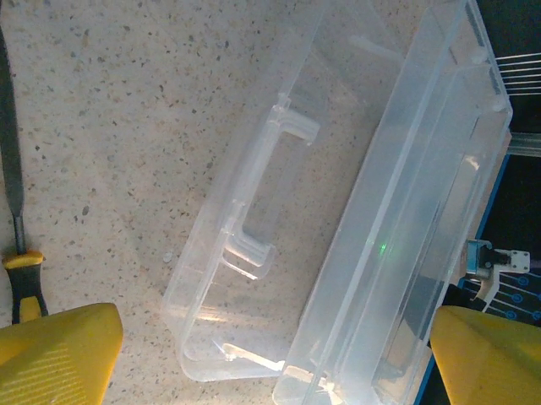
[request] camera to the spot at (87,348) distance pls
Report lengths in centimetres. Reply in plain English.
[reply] Close to 7.8 centimetres.
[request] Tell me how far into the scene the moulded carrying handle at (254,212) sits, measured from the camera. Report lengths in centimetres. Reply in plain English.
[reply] It's roughly 27.3 centimetres from the lens.
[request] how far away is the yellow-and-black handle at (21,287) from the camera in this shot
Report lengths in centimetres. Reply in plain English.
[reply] Looks like 16.7 centimetres.
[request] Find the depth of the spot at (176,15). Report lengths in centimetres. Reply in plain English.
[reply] I'd say 19.8 centimetres.
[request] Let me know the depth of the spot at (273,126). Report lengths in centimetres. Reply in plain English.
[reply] The depth is 26.6 centimetres.
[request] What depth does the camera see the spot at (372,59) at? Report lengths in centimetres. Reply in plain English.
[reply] About 33.0 centimetres.
